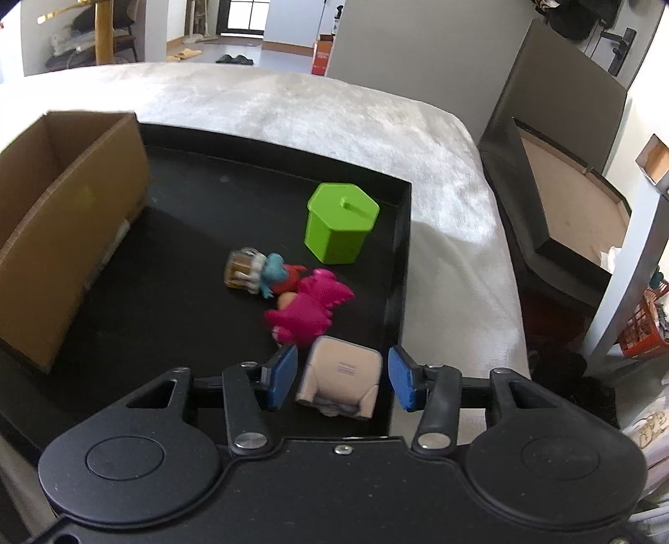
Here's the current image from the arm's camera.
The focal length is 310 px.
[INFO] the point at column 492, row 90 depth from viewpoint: 1265 mm.
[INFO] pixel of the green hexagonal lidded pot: column 341, row 224
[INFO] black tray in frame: Yes.
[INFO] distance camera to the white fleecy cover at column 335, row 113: 479 mm.
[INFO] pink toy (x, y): column 307, row 308
